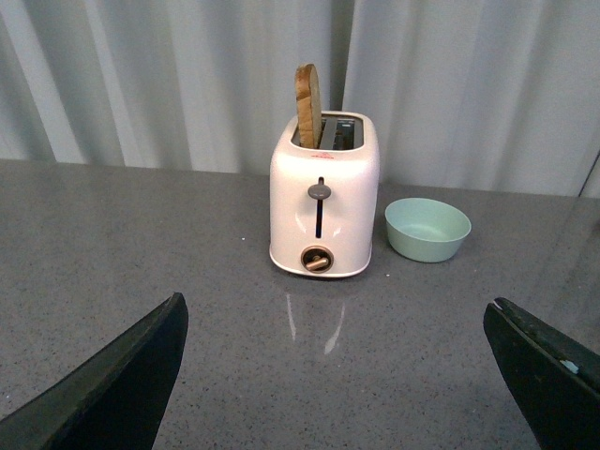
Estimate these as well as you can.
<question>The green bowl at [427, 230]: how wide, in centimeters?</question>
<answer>My estimate is 11.4 cm.</answer>
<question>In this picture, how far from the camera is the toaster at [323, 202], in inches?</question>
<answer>Looks like 15.9 in.</answer>
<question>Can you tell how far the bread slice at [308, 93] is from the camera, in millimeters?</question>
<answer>Roughly 431 mm from the viewpoint.</answer>
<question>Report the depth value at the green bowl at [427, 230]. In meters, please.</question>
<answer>It's roughly 0.585 m from the lens.</answer>
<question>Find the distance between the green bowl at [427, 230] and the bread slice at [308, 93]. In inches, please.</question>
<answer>Estimated: 11.5 in.</answer>
